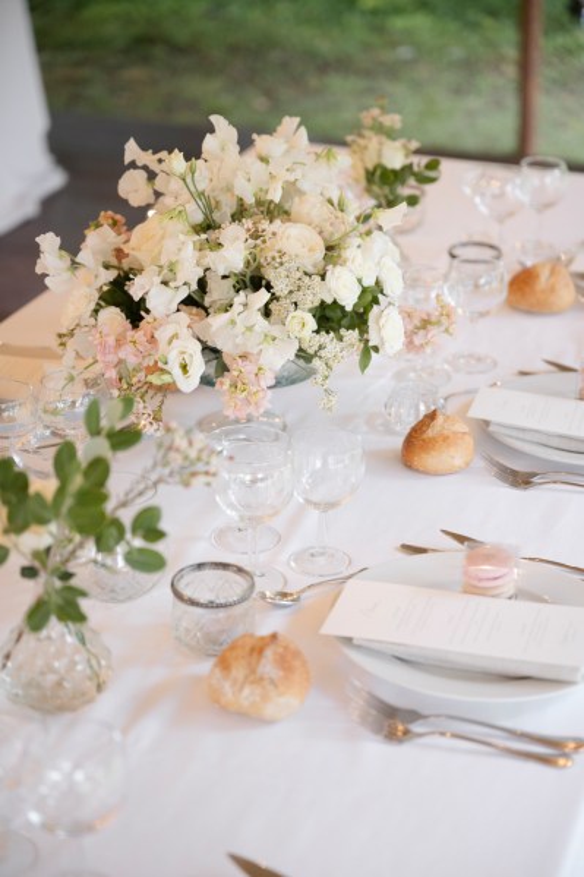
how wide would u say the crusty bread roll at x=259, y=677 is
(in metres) Something like 0.082 metres.
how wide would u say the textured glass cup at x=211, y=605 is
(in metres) Something like 0.075 metres.
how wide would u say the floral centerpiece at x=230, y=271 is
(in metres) Something like 0.328 metres.
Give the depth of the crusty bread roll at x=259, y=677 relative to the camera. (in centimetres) 155.4 centimetres.
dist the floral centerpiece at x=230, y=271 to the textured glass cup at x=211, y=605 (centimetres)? About 39.5 centimetres.
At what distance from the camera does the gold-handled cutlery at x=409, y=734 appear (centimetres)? Roughly 154.5 centimetres from the viewpoint.
